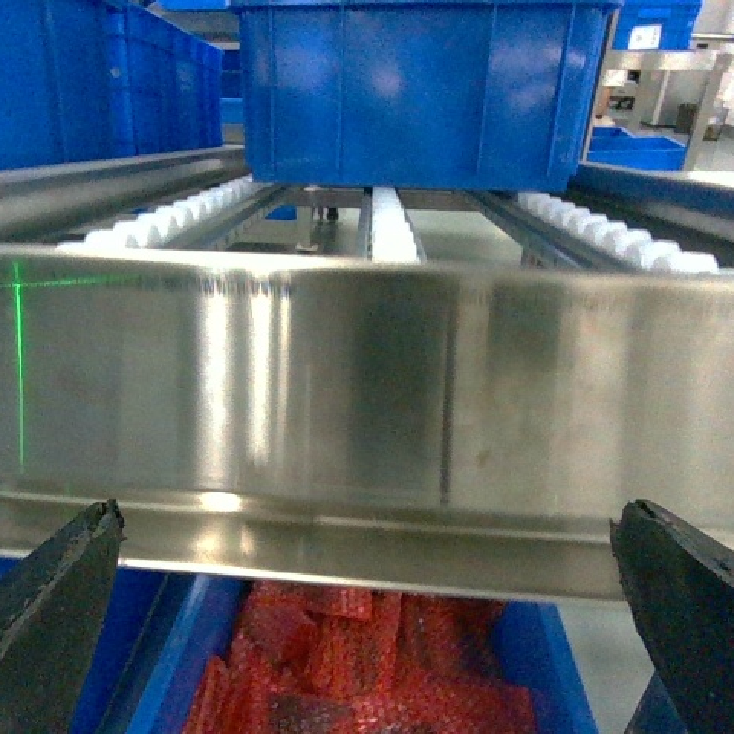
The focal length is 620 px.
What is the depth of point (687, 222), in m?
0.452
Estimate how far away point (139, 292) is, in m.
0.174
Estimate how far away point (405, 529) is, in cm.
19.8
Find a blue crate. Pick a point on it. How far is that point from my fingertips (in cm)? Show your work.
Where the fingertips would meet: pixel (362, 519), depth ≈ 10.1 cm
Blue crate: pixel (422, 90), depth ≈ 58.6 cm
Ahead = object depth − fingertip depth = 58.6 − 10.1 = 48.5 cm
Right of the fingertips ≈ 10.1 cm
Down from the fingertips ≈ -29.9 cm
Straight-line distance = √(ahead² + right² + down²) = √(48.5² + 10.1² + (-29.9)²) = 57.9 cm
